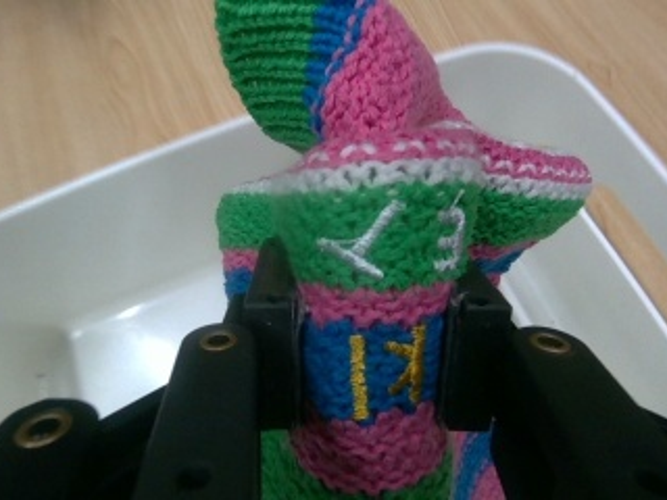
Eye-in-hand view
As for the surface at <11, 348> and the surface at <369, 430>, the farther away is the surface at <11, 348>.
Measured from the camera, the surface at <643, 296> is 185mm away.
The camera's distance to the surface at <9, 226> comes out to 151mm.
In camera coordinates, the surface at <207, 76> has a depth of 301mm.
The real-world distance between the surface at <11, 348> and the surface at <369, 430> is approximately 196mm.
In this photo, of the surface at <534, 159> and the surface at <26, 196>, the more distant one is the surface at <26, 196>.
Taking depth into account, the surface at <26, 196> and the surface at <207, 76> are 138mm apart.
